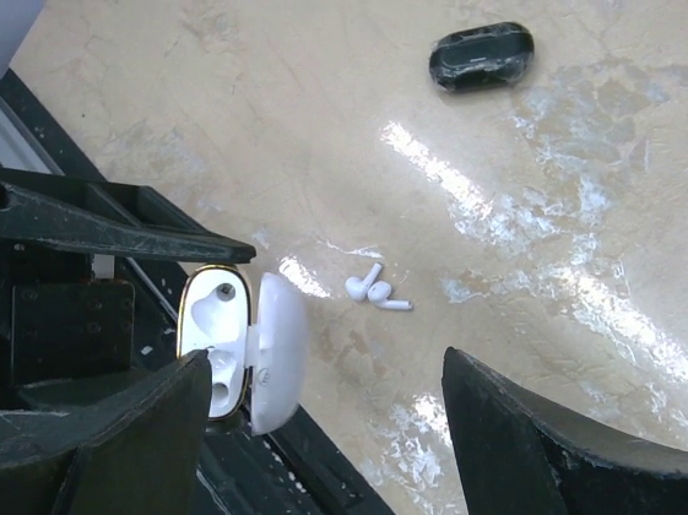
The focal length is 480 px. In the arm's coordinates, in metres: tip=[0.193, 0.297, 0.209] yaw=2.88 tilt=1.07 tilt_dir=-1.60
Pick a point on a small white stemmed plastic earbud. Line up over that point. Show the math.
Small white stemmed plastic earbud: pixel (357, 287)
Going straight down, the gripper lands at: (441, 366)
Error right in the image: about -0.054 m
Error up in the image: about 0.056 m
Image right, in the arm's axes = (cos(yaw), sin(yaw)) = (cos(2.88), sin(2.88)) = (-0.966, 0.259)
Image up, in the arm's axes = (-sin(yaw), cos(yaw)) = (-0.259, -0.966)
Move = error right * image right + error up * image up = -0.054 * (-0.966, 0.259) + 0.056 * (-0.259, -0.966) = (0.038, -0.068) m
Goal = tip + move = (0.193, 0.297) + (0.038, -0.068) = (0.231, 0.229) m
Distance to move = sqrt(0.038^2 + (-0.068)^2) = 0.078 m
Already lined up (within 0.02 m)? 0.078 >= 0.02, so no
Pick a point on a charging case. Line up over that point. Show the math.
Charging case: pixel (259, 352)
Going straight down, the gripper lands at: (441, 366)
Error right in the image: about -0.024 m
Error up in the image: about 0.003 m
Image right, in the arm's axes = (cos(yaw), sin(yaw)) = (cos(2.88), sin(2.88)) = (-0.966, 0.259)
Image up, in the arm's axes = (-sin(yaw), cos(yaw)) = (-0.259, -0.966)
Move = error right * image right + error up * image up = -0.024 * (-0.966, 0.259) + 0.003 * (-0.259, -0.966) = (0.022, -0.009) m
Goal = tip + move = (0.193, 0.297) + (0.022, -0.009) = (0.215, 0.288) m
Distance to move = sqrt(0.022^2 + (-0.009)^2) = 0.024 m
Already lined up (within 0.02 m)? 0.024 >= 0.02, so no
